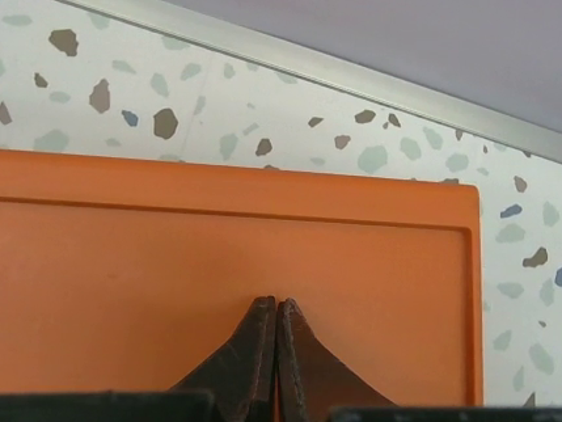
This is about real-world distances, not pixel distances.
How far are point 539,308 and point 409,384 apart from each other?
21.0 centimetres

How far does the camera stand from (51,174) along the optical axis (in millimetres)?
151

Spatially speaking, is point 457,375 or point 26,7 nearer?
point 457,375

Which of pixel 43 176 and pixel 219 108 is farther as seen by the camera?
pixel 219 108

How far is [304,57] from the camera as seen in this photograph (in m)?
0.340

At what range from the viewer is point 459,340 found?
0.505 ft

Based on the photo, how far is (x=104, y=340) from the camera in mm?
144

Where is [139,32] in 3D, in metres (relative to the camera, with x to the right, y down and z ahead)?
(-0.086, -0.109, 0.321)

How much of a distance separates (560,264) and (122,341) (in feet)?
0.951

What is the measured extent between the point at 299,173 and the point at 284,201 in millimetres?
10

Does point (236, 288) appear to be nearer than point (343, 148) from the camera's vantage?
Yes

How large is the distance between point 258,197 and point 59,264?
0.200 feet

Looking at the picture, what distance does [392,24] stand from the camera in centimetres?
31.8

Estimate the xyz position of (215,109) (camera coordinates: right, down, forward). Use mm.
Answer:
(-40, -61, 317)

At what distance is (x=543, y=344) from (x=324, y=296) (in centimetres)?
22.8

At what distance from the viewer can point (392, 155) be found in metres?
0.327

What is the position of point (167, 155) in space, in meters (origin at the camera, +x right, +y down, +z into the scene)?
(-0.067, -0.032, 0.307)

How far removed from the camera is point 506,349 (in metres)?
0.310

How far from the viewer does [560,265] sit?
12.90 inches

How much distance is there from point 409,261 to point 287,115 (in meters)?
0.183

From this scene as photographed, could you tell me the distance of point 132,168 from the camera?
0.154 metres
